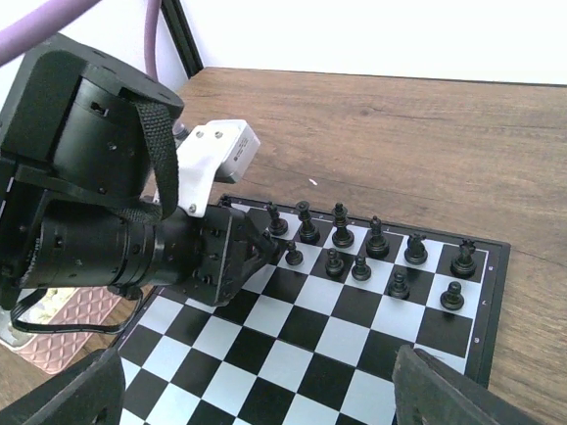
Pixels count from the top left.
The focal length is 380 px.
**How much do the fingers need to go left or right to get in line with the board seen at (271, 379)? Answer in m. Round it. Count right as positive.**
0.01

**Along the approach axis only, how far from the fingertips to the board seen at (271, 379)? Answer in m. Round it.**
0.13

